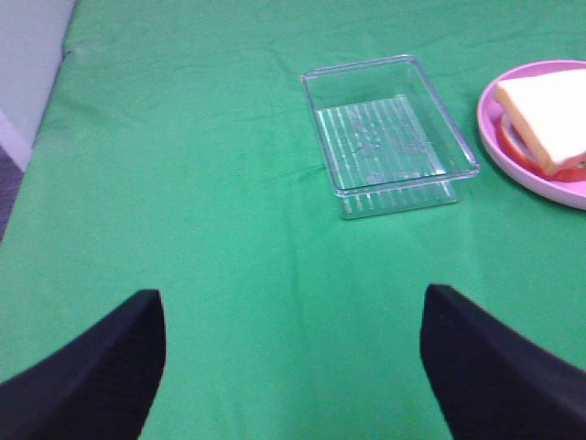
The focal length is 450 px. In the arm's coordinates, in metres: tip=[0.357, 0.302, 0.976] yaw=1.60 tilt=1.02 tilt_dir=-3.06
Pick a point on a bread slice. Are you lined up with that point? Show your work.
Bread slice: at (544, 105)
Going straight down, the gripper lands: below the image
Offset right in the image ≈ 0.239 m
Offset up in the image ≈ 0.299 m
Image right, in the arm's axes = (cos(yaw), sin(yaw)) = (cos(1.60), sin(1.60)) = (-0.029, 1.000)
Image up, in the arm's axes = (-sin(yaw), cos(yaw)) = (-1.000, -0.029)
Move = offset right * image right + offset up * image up = 0.239 * (-0.029, 1.000) + 0.299 * (-1.000, -0.029) = (-0.306, 0.230) m
Goal = tip + move = (0.357, 0.302) + (-0.306, 0.230) = (0.051, 0.532) m
Distance to move = sqrt((-0.306)^2 + 0.230^2) = 0.383 m
Lined up (within 0.02 m)? 0.383 >= 0.02, so no
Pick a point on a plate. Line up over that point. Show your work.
Plate: at (570, 194)
Going straight down, the gripper lands: below the image
Offset right in the image ≈ 0.238 m
Offset up in the image ≈ 0.204 m
Image right, in the arm's axes = (cos(yaw), sin(yaw)) = (cos(1.60), sin(1.60)) = (-0.029, 1.000)
Image up, in the arm's axes = (-sin(yaw), cos(yaw)) = (-1.000, -0.029)
Move = offset right * image right + offset up * image up = 0.238 * (-0.029, 1.000) + 0.204 * (-1.000, -0.029) = (-0.211, 0.232) m
Goal = tip + move = (0.357, 0.302) + (-0.211, 0.232) = (0.146, 0.534) m
Distance to move = sqrt((-0.211)^2 + 0.232^2) = 0.314 m
Lined up before moving (within 0.02 m)? 0.314 >= 0.02, so no
